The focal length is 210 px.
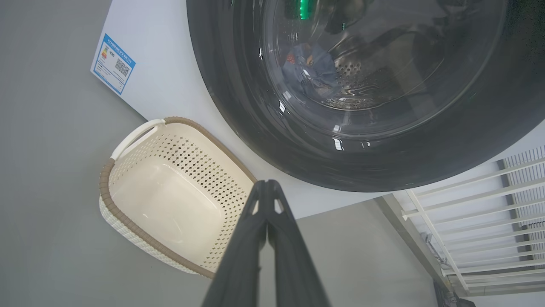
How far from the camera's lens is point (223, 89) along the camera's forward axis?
328 millimetres

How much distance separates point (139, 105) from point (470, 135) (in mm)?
588

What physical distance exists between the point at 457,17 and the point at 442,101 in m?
0.109

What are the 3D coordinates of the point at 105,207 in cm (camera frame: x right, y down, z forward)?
(-22.2, 7.8, 27.1)

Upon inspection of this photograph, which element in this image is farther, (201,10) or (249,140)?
(249,140)

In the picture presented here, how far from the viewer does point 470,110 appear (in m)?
0.266

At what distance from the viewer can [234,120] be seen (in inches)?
14.01

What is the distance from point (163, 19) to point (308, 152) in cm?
31.5

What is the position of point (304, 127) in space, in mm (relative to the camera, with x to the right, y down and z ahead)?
(57, -38, 372)

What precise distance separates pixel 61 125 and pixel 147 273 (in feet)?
1.015

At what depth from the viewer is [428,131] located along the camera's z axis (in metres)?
0.301

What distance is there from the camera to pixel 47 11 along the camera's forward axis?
1.334 ft

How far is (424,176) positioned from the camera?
0.328 meters

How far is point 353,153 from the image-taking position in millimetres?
361

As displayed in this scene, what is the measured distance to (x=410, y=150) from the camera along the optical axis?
0.320m

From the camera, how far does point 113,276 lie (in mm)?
329

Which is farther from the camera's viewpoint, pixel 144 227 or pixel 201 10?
pixel 144 227

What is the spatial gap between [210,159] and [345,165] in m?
0.285

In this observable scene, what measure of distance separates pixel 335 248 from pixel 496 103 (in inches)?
29.96

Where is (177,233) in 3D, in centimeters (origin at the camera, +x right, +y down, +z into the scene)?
(-19.9, 17.9, 43.5)
